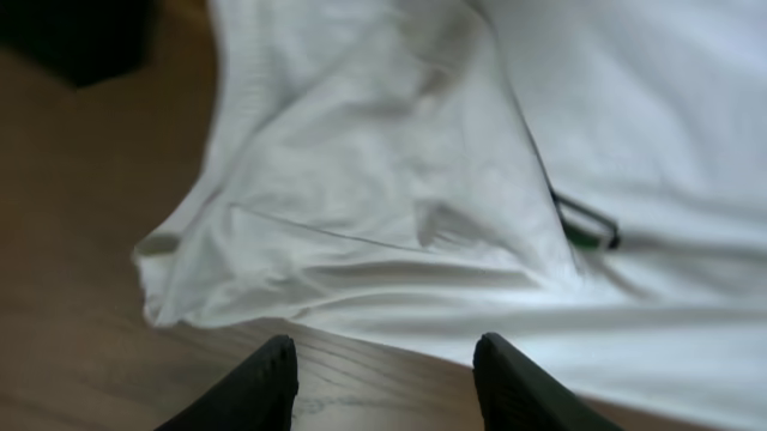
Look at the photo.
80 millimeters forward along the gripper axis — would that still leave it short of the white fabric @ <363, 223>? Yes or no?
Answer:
Yes
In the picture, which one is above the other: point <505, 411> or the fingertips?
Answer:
The fingertips
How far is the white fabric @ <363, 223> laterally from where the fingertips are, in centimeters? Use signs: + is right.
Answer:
-1.3
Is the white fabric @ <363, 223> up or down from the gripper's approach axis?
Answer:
down
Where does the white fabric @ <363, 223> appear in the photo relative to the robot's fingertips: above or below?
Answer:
Above
